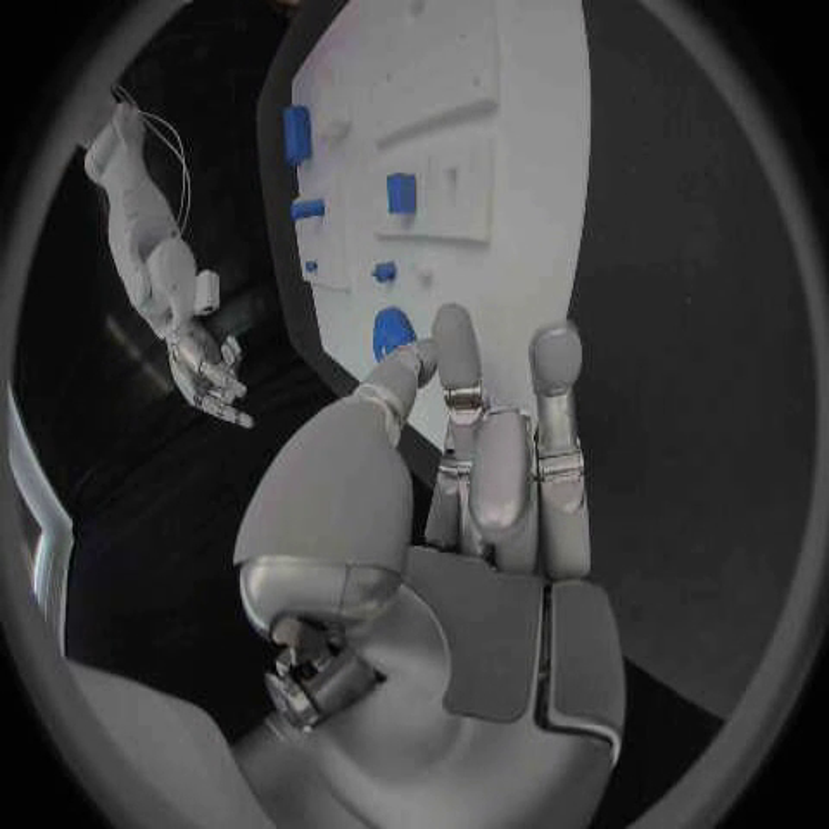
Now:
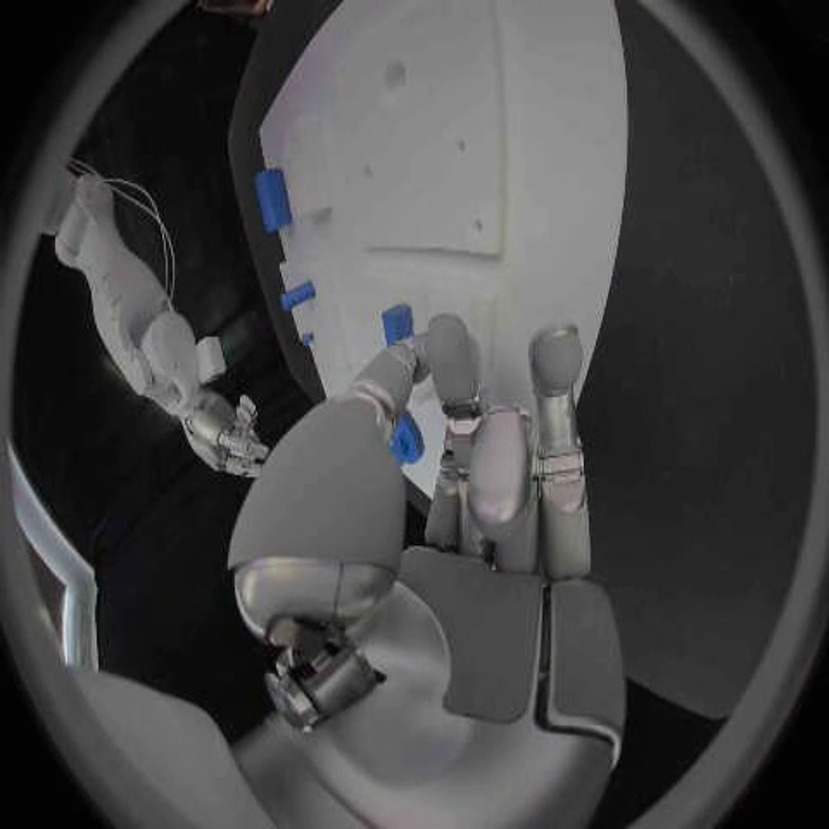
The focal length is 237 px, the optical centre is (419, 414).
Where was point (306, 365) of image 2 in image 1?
[305, 314]
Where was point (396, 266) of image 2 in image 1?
[404, 152]
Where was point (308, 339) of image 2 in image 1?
[310, 269]
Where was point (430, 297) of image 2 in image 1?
[435, 167]
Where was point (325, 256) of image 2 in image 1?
[338, 172]
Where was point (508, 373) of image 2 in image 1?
[511, 224]
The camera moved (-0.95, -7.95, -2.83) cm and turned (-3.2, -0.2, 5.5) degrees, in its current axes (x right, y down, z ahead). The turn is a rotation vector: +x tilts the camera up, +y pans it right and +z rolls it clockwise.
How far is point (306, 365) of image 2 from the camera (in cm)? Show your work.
Match in image 1: (305, 314)
Lens distortion: too large to triangulate
Depth by eye ≈ 47.5 cm
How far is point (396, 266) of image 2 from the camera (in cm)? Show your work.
Match in image 1: (404, 152)
Lens distortion: too large to triangulate
Depth by eye ≈ 15.5 cm
